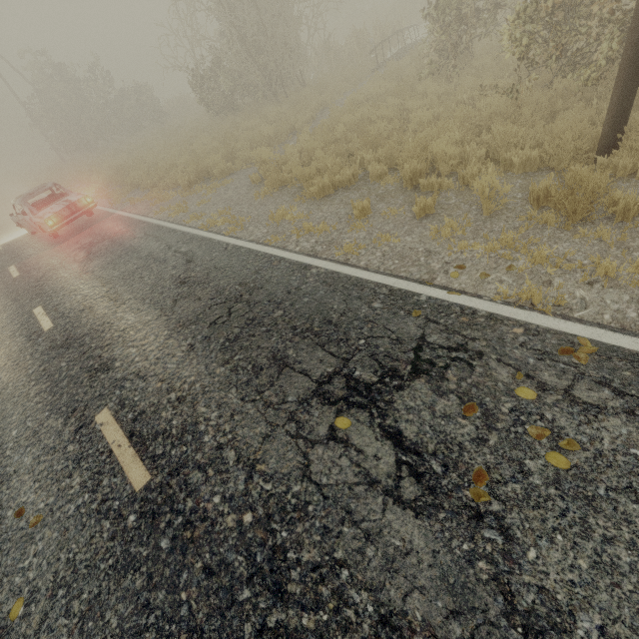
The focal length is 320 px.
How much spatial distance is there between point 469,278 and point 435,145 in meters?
3.45

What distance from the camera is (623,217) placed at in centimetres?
404

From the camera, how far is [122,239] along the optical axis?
903 centimetres

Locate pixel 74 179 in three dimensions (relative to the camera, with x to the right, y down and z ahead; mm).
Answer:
(-16411, -9392, 21391)

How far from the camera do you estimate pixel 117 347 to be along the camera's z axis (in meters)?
5.08

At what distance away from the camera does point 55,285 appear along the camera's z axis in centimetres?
793

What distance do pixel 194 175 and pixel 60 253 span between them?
4938 millimetres

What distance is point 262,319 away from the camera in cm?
452

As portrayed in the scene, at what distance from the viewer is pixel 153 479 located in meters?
3.19

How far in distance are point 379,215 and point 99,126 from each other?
31641 mm

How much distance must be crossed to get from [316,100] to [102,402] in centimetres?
1569

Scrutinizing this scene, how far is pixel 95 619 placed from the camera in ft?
8.16

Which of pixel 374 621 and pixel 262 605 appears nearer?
pixel 374 621

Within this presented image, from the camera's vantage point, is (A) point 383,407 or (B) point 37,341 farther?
(B) point 37,341

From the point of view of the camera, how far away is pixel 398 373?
3.24 metres

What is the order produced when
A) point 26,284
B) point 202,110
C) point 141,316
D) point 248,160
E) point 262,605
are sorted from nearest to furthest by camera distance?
point 262,605
point 141,316
point 26,284
point 248,160
point 202,110

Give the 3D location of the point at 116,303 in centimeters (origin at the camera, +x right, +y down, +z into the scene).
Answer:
(-395, -32, 622)

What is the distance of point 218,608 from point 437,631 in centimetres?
150

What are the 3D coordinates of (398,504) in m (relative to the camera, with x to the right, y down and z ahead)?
(0.60, 1.39, 2.41)

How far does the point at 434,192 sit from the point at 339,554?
18.8 feet

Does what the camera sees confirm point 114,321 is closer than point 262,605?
No

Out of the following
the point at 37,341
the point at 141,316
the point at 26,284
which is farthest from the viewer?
the point at 26,284

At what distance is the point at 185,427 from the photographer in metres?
3.54
